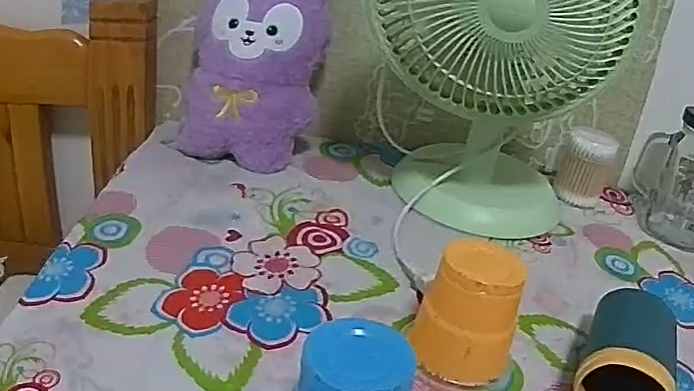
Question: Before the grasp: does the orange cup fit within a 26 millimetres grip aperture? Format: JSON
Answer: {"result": false}

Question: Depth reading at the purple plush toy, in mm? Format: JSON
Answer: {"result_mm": 549}

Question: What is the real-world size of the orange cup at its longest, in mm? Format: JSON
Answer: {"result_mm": 90}

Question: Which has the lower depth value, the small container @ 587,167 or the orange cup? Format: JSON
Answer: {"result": "orange cup"}

